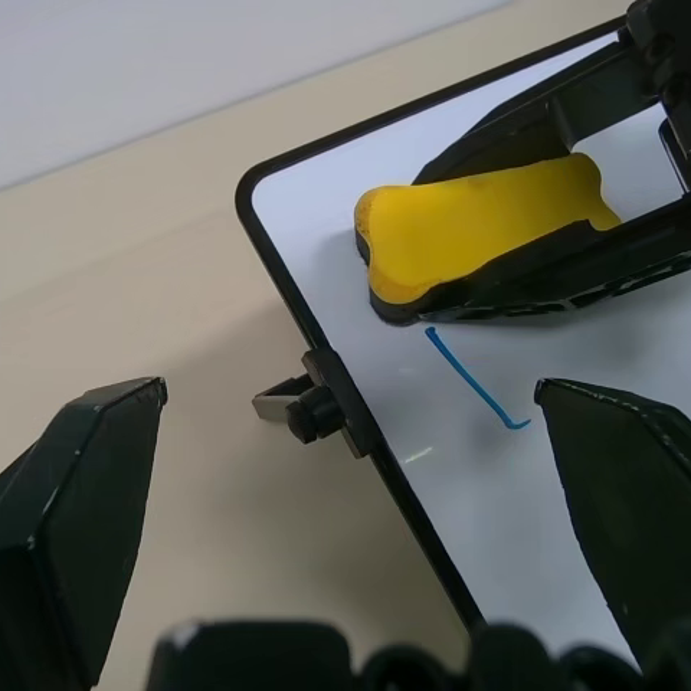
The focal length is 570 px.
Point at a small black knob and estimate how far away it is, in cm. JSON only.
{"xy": [314, 416], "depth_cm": 16.1}
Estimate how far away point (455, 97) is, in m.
0.196
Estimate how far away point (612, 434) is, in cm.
8.3
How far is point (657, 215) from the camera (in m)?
0.121
